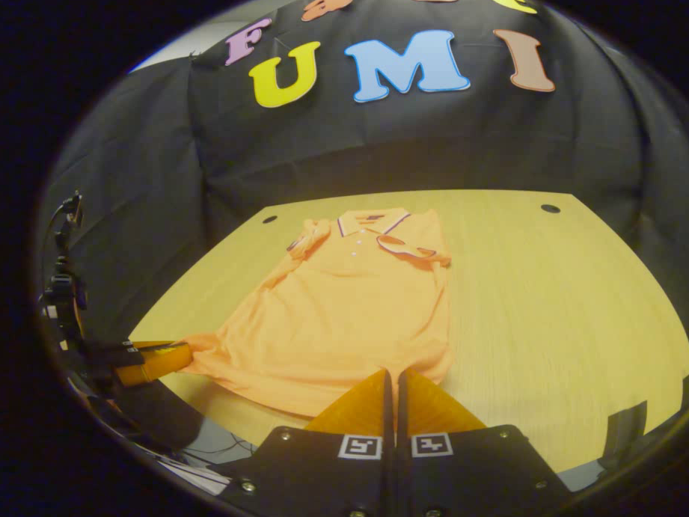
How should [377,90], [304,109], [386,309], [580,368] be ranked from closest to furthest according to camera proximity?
[580,368] → [386,309] → [377,90] → [304,109]

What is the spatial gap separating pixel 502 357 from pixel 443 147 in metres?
0.628

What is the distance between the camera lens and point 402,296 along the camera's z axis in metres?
0.312

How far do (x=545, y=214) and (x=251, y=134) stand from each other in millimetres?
959

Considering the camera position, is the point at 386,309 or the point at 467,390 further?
the point at 386,309

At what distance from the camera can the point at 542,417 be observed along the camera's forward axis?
113mm

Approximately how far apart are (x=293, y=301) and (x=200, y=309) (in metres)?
0.220

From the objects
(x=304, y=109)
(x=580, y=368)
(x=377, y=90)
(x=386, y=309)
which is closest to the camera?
(x=580, y=368)

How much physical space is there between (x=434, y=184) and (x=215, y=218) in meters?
0.923

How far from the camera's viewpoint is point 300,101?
0.616 meters

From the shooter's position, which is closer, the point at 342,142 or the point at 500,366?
the point at 500,366

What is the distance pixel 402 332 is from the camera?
261mm

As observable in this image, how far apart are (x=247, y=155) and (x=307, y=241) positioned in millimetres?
605

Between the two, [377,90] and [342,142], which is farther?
[342,142]

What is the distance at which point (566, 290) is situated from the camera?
8.65 inches

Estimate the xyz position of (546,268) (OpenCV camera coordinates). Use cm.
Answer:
(30.2, 1.3, 26.7)

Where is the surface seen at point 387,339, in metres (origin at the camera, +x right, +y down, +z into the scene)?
(0.047, 0.106, 0.258)

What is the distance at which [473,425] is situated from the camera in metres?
0.066

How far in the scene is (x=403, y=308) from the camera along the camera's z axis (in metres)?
0.294

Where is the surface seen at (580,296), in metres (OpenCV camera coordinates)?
(0.314, 0.056, 0.201)

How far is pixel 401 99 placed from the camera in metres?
0.527

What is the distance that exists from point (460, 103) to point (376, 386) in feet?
2.405

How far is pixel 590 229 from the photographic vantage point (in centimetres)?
29.5
